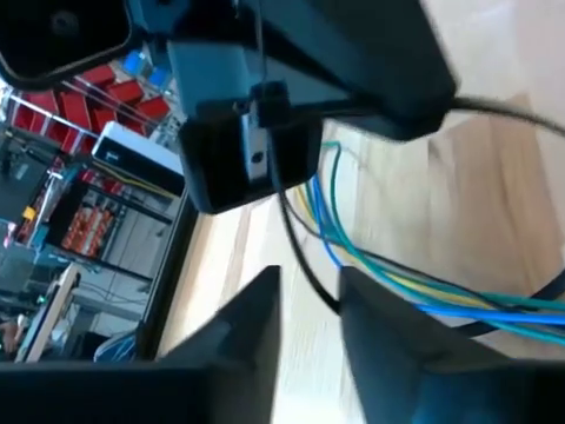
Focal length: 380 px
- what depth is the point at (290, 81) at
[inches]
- 4.1 in.
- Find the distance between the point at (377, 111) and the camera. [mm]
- Depth: 87 mm.
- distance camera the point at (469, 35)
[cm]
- Its depth is about 20.1 cm.
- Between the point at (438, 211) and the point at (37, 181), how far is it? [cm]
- ~238.8 cm
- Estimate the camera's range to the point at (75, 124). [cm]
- About 271.2 cm from the camera.
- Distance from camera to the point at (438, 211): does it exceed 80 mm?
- Yes.
